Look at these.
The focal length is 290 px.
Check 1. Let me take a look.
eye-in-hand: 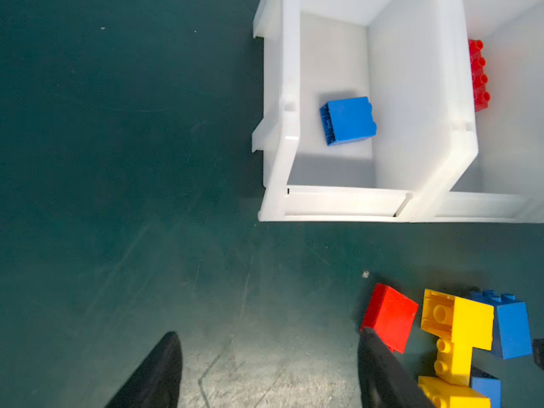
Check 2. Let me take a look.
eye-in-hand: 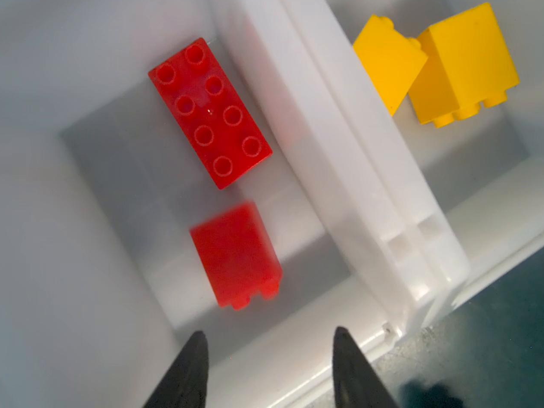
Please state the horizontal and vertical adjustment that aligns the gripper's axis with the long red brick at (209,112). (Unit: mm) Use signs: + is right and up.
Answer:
-27, 47
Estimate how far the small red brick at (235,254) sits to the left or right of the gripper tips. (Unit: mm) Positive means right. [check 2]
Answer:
-15
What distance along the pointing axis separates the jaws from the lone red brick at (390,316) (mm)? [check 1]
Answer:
88
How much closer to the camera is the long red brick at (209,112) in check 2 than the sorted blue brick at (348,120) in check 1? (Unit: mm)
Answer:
94
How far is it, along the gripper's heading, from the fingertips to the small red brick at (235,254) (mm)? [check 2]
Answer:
46
